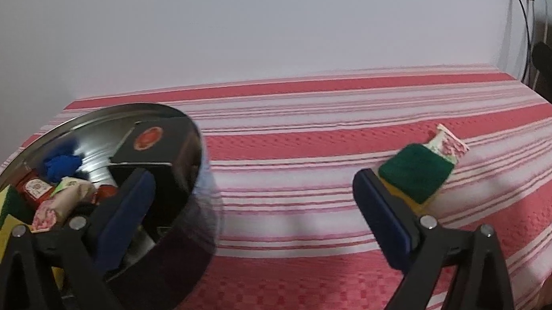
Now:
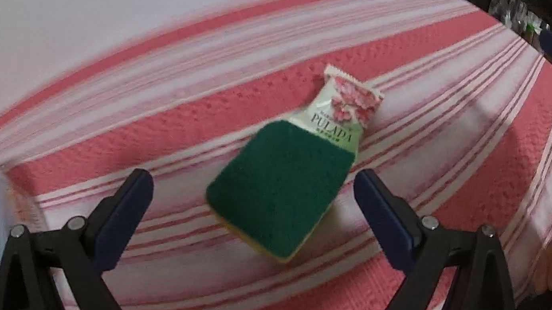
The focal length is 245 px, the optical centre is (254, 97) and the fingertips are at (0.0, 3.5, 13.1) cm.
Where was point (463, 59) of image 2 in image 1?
[526, 136]
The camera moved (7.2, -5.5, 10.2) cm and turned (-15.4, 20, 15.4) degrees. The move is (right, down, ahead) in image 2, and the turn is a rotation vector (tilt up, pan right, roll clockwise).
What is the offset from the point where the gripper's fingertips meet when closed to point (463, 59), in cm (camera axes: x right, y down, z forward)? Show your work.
In image 1: (526, 136)
Lens distortion: too large to triangulate
Estimated depth ≈ 19.1 cm
Right of the camera ≈ 22.7 cm
Down from the camera ≈ -4.2 cm
Offset = (right, down, depth) - fingertips = (22.7, -4.2, 19.1) - (0.0, 3.5, 13.1) = (22.7, -7.7, 6.0) cm
Between the fingers? no
